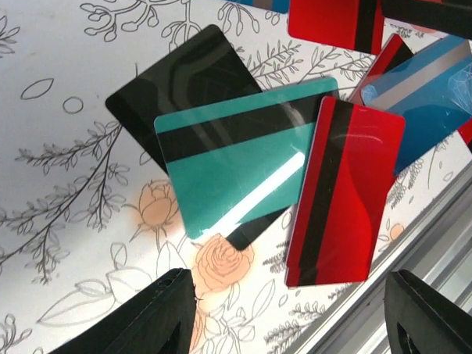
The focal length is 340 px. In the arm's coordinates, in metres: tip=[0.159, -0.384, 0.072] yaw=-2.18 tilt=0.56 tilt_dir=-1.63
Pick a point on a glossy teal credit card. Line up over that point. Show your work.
Glossy teal credit card: at (234, 142)
Going straight down, the gripper lands at: (226, 225)
Gap right in the picture: about 0.005 m
Gap up in the picture: about 0.036 m
Picture right, in the arm's axes = (cos(yaw), sin(yaw)) = (cos(-2.18), sin(-2.18)) = (-0.572, -0.820)
Picture up, in the arm's axes = (-sin(yaw), cos(yaw)) = (0.820, -0.572)
Move = gap right * picture right + gap up * picture up = 0.005 * (-0.572, -0.820) + 0.036 * (0.820, -0.572) = (0.027, -0.025) m
New position = tip + move = (0.159, -0.384) + (0.027, -0.025) = (0.186, -0.409) m
Length of the move = sqrt(0.027^2 + (-0.025)^2) = 0.037 m
Lined up before moving (within 0.02 m)? 0.037 >= 0.02, so no
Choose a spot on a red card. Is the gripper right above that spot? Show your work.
Red card: at (358, 135)
Going straight down, the gripper lands at: (226, 225)
Gap right in the picture: about 0.070 m
Gap up in the picture: about 0.036 m
Picture right, in the arm's axes = (cos(yaw), sin(yaw)) = (cos(-2.18), sin(-2.18)) = (-0.572, -0.820)
Picture up, in the arm's axes = (-sin(yaw), cos(yaw)) = (0.820, -0.572)
Move = gap right * picture right + gap up * picture up = 0.070 * (-0.572, -0.820) + 0.036 * (0.820, -0.572) = (-0.011, -0.078) m
New position = tip + move = (0.159, -0.384) + (-0.011, -0.078) = (0.148, -0.462) m
Length of the move = sqrt((-0.011)^2 + (-0.078)^2) = 0.079 m
Lined up (within 0.02 m)? 0.079 >= 0.02, so no
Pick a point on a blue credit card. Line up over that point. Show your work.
Blue credit card: at (427, 91)
Going straight down, the gripper lands at: (226, 225)
Gap right in the picture: about 0.121 m
Gap up in the picture: about 0.059 m
Picture right, in the arm's axes = (cos(yaw), sin(yaw)) = (cos(-2.18), sin(-2.18)) = (-0.572, -0.820)
Picture up, in the arm's axes = (-sin(yaw), cos(yaw)) = (0.820, -0.572)
Move = gap right * picture right + gap up * picture up = 0.121 * (-0.572, -0.820) + 0.059 * (0.820, -0.572) = (-0.021, -0.133) m
New position = tip + move = (0.159, -0.384) + (-0.021, -0.133) = (0.138, -0.517) m
Length of the move = sqrt((-0.021)^2 + (-0.133)^2) = 0.135 m
Lined up before moving (within 0.02 m)? 0.135 >= 0.02, so no
